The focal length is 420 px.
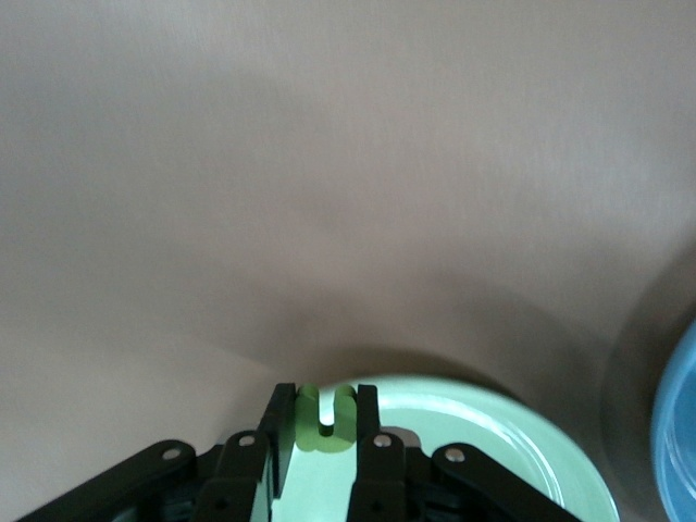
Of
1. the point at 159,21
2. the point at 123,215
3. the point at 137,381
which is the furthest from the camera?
the point at 137,381

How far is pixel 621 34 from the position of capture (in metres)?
0.162

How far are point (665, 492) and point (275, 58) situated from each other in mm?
253

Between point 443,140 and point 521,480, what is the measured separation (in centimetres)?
12.9

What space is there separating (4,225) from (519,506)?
0.243 meters

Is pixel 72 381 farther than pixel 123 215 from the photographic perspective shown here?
Yes

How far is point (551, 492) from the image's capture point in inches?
8.12

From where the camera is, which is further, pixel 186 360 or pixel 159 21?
pixel 186 360

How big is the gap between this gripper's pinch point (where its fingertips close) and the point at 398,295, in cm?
6.6

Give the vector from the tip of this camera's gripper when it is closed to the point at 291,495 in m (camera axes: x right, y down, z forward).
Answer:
(-0.021, 0.060, 0.058)

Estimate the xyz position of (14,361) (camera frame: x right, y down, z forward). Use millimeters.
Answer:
(-178, 51, 221)

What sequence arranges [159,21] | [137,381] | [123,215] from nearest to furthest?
[159,21], [123,215], [137,381]

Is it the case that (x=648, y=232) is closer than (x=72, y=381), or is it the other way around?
(x=648, y=232)

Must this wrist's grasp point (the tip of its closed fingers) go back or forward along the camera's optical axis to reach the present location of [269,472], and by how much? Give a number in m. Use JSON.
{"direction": "back", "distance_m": 0.050}

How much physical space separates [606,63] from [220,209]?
17.1 cm

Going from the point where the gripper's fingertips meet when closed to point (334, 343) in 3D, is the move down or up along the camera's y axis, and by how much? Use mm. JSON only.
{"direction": "up", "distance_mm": 25}

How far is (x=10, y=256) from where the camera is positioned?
20.6 cm

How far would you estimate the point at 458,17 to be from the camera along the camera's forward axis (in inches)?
6.48

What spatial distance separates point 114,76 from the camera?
0.180 meters

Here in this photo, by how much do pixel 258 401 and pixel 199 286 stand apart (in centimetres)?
6.7

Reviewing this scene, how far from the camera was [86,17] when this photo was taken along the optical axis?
175 millimetres

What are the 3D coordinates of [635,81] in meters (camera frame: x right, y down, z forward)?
(0.113, -0.073, 0.166)

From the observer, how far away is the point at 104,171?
0.191m

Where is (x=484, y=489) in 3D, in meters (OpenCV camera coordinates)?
(0.031, 0.052, 0.096)

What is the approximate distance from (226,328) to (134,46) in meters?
0.131

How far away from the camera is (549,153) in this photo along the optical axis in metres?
0.175

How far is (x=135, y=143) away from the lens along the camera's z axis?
187 millimetres
